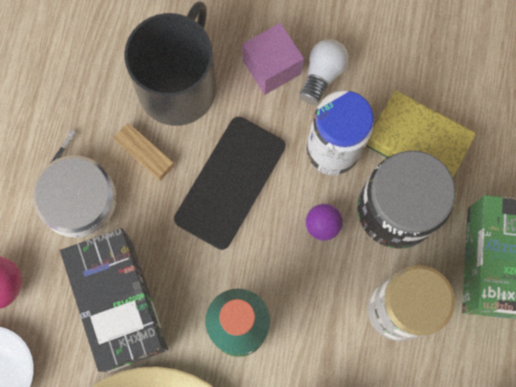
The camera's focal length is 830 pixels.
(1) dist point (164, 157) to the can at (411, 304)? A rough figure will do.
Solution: 32 centimeters
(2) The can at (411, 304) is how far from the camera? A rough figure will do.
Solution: 78 centimeters
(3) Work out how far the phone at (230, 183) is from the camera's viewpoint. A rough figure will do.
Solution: 91 centimeters
